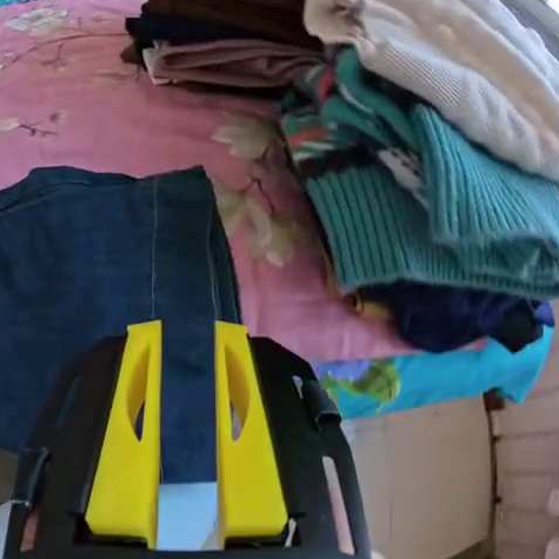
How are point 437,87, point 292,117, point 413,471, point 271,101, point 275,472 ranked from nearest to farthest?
point 275,472
point 437,87
point 292,117
point 271,101
point 413,471

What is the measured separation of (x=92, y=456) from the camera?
0.06 meters

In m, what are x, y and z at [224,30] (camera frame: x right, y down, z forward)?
(-0.047, -0.315, 0.354)

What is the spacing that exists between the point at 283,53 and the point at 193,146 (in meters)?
0.17

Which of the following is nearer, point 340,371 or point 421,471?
point 340,371

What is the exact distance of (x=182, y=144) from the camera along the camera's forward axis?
1.150 feet

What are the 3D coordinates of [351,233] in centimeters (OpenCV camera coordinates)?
(5.4, -3.4, 24.8)

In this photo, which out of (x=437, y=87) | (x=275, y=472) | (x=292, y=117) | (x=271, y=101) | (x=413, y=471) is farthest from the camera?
(x=413, y=471)

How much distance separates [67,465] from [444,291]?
29.9cm

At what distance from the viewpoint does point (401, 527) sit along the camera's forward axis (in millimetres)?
808

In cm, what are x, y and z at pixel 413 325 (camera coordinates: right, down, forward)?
(12.7, 3.9, 30.4)

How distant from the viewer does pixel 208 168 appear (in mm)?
345

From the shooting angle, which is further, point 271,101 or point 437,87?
point 271,101

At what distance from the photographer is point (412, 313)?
0.982ft

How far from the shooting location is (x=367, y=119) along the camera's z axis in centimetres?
22.4

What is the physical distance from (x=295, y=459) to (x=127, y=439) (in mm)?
40

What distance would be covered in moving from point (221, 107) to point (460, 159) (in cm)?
30.4

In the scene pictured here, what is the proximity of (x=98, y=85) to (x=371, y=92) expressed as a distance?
359mm

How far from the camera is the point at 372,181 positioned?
0.25 metres

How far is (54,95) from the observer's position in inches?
13.15

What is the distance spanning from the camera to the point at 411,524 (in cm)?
82.2

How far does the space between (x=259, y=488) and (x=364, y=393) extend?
0.953ft

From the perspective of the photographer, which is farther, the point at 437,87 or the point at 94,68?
the point at 94,68
